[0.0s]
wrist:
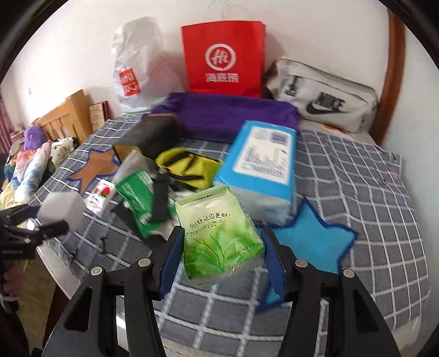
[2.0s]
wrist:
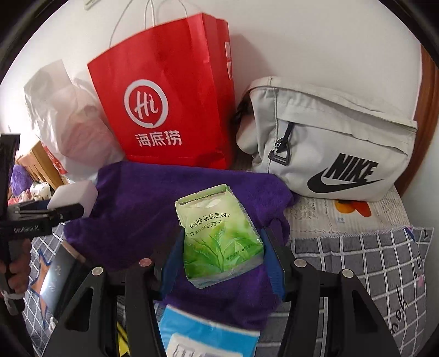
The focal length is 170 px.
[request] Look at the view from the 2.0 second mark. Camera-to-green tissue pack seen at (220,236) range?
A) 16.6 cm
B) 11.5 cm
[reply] B)
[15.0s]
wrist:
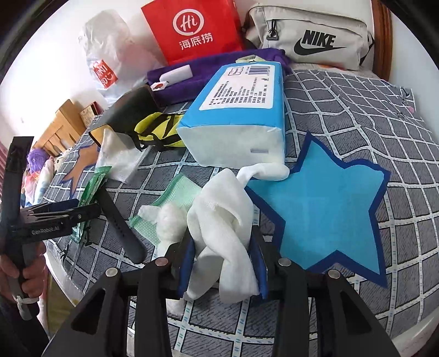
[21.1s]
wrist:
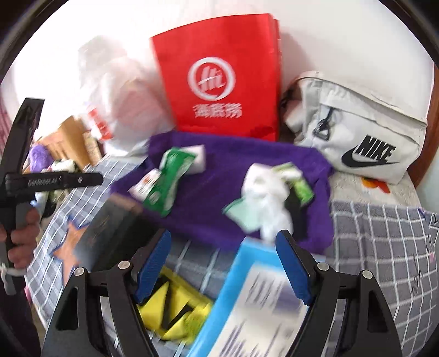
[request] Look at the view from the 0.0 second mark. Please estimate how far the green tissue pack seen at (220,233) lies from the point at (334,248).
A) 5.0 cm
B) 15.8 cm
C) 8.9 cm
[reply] B)
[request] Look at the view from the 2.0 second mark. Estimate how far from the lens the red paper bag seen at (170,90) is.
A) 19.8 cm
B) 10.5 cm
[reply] A)
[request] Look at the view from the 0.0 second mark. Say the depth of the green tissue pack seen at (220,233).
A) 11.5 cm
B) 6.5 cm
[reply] A)
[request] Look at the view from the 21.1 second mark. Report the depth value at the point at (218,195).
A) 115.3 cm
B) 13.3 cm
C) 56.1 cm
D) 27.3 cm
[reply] D)
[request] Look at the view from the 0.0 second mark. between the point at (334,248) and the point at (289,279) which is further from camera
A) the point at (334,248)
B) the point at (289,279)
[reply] A)
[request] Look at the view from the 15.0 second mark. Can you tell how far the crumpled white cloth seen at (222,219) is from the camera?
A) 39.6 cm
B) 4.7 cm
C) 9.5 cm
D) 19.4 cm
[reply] C)
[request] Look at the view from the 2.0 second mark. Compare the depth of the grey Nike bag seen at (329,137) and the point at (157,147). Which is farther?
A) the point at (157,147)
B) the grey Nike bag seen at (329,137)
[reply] A)
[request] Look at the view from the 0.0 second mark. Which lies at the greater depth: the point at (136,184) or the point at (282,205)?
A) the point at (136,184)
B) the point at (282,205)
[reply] A)
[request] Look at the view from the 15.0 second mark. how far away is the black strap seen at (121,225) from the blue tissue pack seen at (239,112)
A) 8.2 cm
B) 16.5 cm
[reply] B)
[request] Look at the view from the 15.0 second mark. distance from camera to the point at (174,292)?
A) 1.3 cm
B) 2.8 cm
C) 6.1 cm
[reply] C)
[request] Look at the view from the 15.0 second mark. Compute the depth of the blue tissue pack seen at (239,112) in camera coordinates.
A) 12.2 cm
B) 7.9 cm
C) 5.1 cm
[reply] A)
